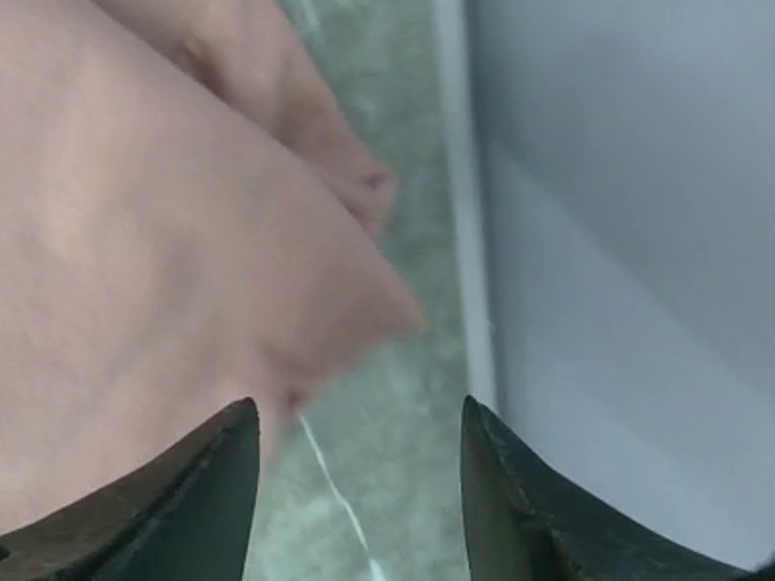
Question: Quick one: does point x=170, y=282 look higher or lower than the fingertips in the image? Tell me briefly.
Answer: Point x=170, y=282 is higher in the image.

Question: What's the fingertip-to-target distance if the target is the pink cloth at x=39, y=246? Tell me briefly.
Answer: 3.0 inches, roughly.

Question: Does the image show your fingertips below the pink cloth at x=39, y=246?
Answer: Yes.

